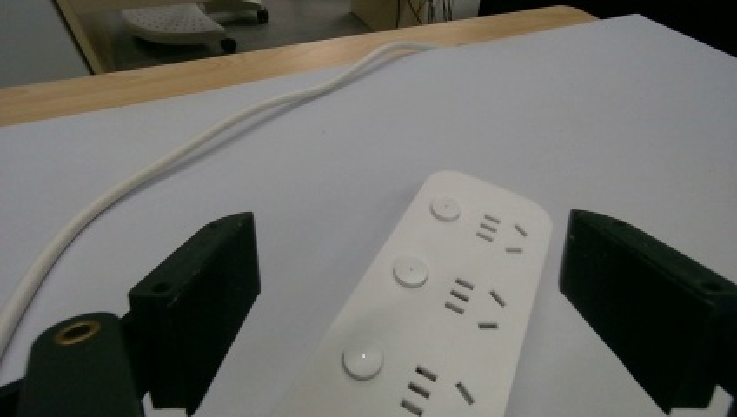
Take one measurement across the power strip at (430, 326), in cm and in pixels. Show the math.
Actual size ≈ 6.6 cm
Edge pixels: (361, 281), (512, 380)
Size in pixels = √((512 - 361)² + (380 - 281)²) = 181 px
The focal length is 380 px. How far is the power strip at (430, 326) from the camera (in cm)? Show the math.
Distance = focal length × actual size / size in pixels = 380 × 6.6 / 181 = 13.9 cm
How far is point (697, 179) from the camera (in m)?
0.263
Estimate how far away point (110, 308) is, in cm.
17.2
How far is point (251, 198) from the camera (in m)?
0.222
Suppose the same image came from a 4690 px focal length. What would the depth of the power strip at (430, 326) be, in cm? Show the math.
Distance = focal length × actual size / size in pixels = 4690 × 6.6 / 181 = 171.0 cm
